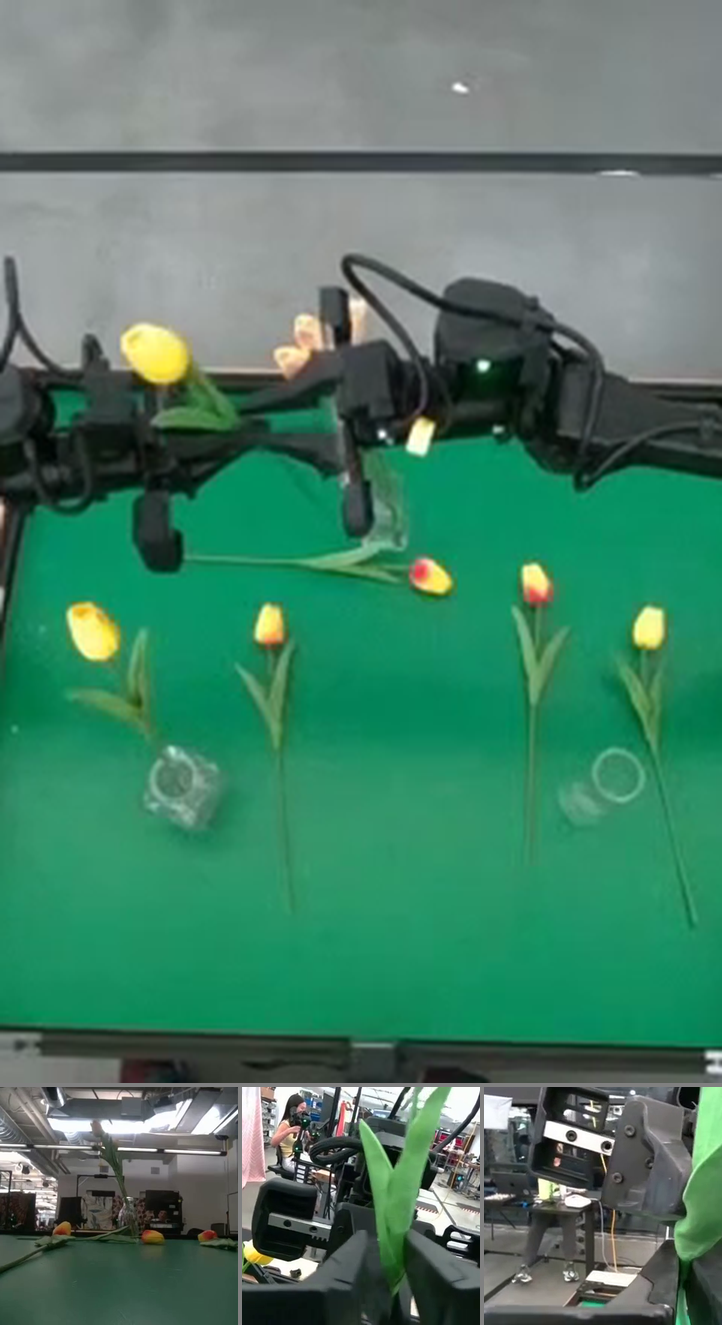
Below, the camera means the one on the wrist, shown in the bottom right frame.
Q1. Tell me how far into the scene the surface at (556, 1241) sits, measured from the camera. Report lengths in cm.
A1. 330.2

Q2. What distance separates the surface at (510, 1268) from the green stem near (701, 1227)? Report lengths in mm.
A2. 3101

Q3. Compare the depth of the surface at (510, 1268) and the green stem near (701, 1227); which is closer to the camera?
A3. green stem near (701, 1227)

